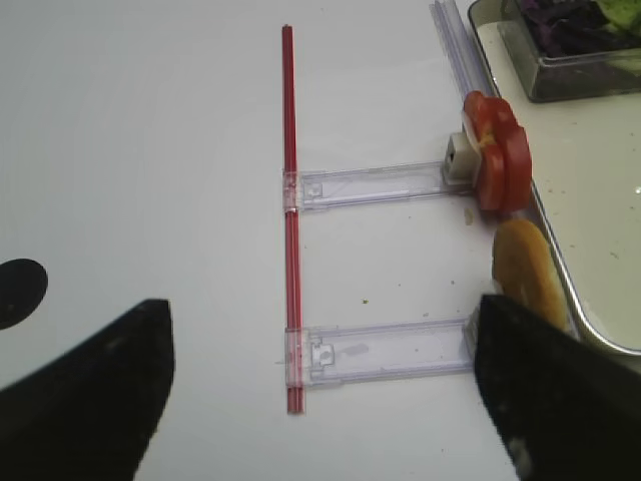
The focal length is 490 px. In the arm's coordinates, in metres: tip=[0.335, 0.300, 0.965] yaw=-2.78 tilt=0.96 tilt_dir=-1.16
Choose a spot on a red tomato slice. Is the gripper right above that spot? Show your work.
Red tomato slice: pixel (491, 179)
Going straight down, the gripper lands at: (342, 457)
Offset right in the picture ≈ 0.108 m
Offset up in the picture ≈ 0.164 m
Picture right, in the arm's axes = (cos(yaw), sin(yaw)) = (cos(-2.78), sin(-2.78)) = (-0.935, -0.354)
Picture up, in the arm's axes = (-sin(yaw), cos(yaw)) = (0.354, -0.935)
Move = offset right * picture right + offset up * picture up = 0.108 * (-0.935, -0.354) + 0.164 * (0.354, -0.935) = (-0.043, -0.192) m
Target = tip + move = (0.335, 0.300) + (-0.043, -0.192) = (0.292, 0.108) m
Length of the move = sqrt((-0.043)^2 + (-0.192)^2) = 0.197 m
Lined up (within 0.02 m)? 0.197 >= 0.02, so no
